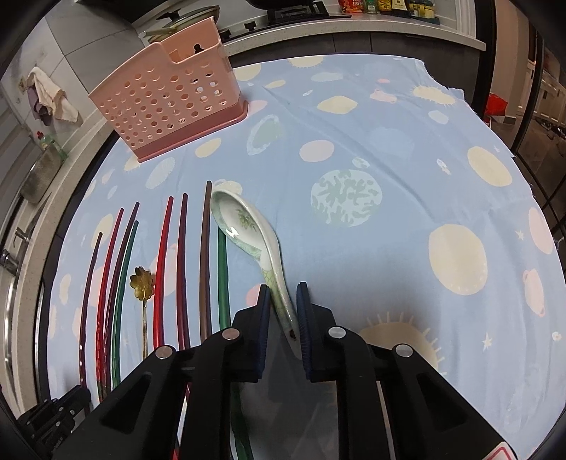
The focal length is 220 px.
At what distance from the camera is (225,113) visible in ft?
0.76

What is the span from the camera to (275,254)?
13.4 cm

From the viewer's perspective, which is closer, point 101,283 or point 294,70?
point 101,283

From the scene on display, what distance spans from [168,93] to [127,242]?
0.18 meters

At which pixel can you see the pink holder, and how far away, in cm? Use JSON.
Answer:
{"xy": [169, 103], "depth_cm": 20.2}

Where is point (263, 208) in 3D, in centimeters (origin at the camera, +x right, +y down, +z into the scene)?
(-1.6, -2.2, 16.1)

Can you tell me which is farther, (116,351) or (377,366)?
(116,351)

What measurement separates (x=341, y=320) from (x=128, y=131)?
0.33 meters

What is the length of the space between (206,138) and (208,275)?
7.16 inches

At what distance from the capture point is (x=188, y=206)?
18.5 cm

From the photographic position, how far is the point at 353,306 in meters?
0.11

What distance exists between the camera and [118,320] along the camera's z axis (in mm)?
144

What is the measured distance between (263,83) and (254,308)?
34.4 centimetres

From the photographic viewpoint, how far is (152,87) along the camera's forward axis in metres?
0.17

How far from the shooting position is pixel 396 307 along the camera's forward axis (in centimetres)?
10.6

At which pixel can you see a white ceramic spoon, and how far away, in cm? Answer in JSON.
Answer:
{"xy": [244, 222], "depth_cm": 14.8}

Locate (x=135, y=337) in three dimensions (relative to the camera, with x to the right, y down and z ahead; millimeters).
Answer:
(-120, 81, 133)

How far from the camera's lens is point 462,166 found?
137 millimetres

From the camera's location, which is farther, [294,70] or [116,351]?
[294,70]
